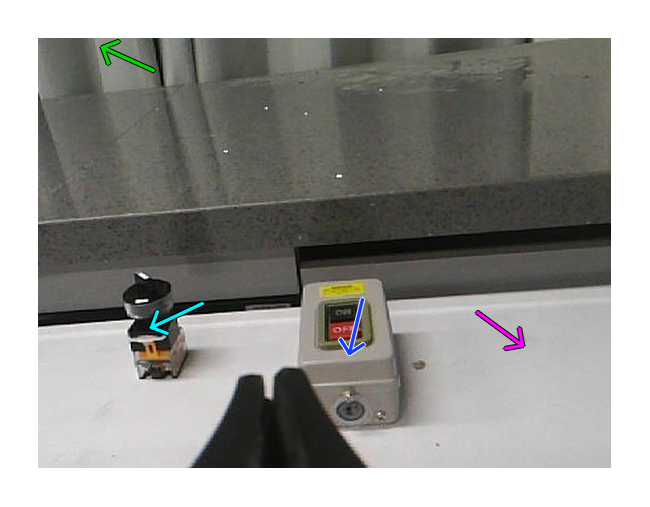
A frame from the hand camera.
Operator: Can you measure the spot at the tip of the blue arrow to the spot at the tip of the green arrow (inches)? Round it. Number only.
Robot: 34
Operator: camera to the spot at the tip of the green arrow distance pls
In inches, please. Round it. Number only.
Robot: 42
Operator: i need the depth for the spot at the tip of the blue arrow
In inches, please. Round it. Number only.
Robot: 15
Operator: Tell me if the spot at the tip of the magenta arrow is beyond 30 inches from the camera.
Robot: no
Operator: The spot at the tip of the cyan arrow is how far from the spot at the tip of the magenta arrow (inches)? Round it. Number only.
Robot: 10
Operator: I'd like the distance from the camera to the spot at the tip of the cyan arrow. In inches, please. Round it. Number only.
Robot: 17
